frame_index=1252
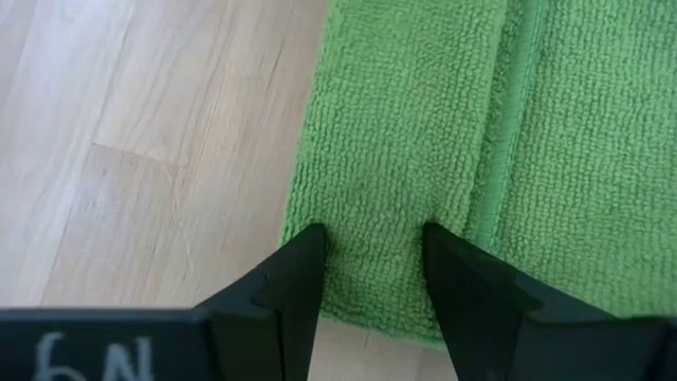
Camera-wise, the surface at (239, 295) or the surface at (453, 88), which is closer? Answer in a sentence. Of the surface at (239, 295) and the surface at (453, 88), the one in front from the camera's view is the surface at (239, 295).
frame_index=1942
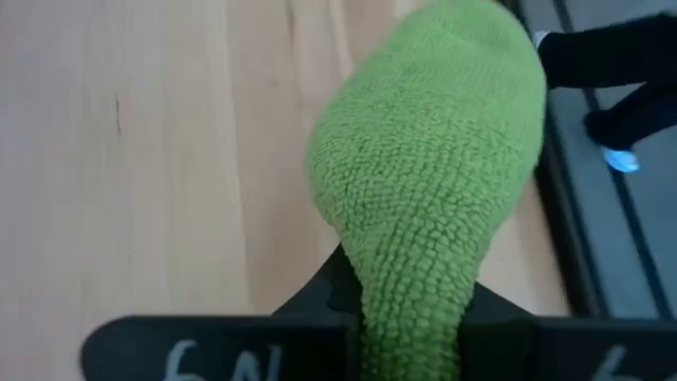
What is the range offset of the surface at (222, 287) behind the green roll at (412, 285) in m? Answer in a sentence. From the camera, the surface at (222, 287) is more distant than the green roll at (412, 285) by 0.145 meters.
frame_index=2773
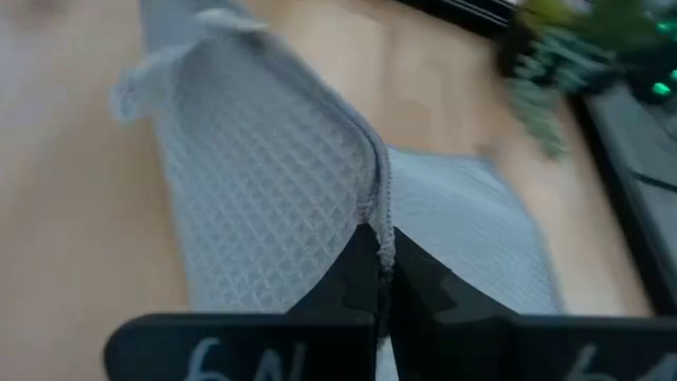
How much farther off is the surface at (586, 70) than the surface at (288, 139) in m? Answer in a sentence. Depth-wise, the surface at (586, 70) exceeds the surface at (288, 139) by 0.185 meters.
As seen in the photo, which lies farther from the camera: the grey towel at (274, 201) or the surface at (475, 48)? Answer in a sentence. Checking the grey towel at (274, 201) against the surface at (475, 48), the farther from the camera turns out to be the surface at (475, 48).
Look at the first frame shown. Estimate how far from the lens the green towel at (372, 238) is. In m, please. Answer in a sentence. The green towel at (372, 238) has a depth from the camera of 0.106 meters.
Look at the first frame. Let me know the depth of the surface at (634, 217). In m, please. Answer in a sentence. Along the camera's viewing axis, the surface at (634, 217) is 0.108 meters out.
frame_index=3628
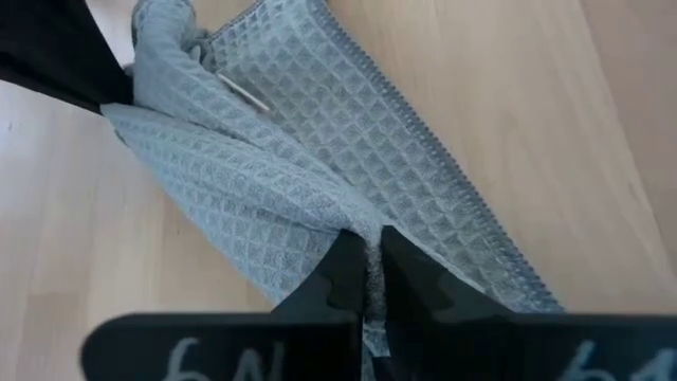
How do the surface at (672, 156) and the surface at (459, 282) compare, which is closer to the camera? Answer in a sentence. Of the two, the surface at (672, 156) and the surface at (459, 282), the one nearest the camera is the surface at (459, 282).
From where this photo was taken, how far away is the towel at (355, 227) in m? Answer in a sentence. The distance between the lens and the towel at (355, 227) is 0.095 meters.
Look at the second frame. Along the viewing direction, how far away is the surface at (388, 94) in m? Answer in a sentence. From the lens, the surface at (388, 94) is about 0.103 meters away.
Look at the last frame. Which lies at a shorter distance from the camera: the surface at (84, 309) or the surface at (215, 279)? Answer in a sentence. From the camera's viewpoint, the closer of the surface at (84, 309) and the surface at (215, 279) is the surface at (215, 279).
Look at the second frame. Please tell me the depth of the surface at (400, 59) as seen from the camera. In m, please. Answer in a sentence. Judging by eye, the surface at (400, 59) is 0.111 meters from the camera.
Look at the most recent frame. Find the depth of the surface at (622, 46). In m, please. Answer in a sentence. The photo places the surface at (622, 46) at a depth of 0.106 meters.
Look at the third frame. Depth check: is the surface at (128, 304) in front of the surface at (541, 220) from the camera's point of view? Yep.
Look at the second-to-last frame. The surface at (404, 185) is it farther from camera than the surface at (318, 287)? Yep.
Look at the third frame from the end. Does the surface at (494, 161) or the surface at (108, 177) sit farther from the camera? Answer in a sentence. Of the surface at (494, 161) and the surface at (108, 177), the one with the larger depth is the surface at (108, 177).
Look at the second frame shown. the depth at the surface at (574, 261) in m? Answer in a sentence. The photo places the surface at (574, 261) at a depth of 0.274 meters.
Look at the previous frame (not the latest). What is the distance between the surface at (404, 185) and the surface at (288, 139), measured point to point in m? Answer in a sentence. Between the surface at (404, 185) and the surface at (288, 139), the distance is 0.118 meters.
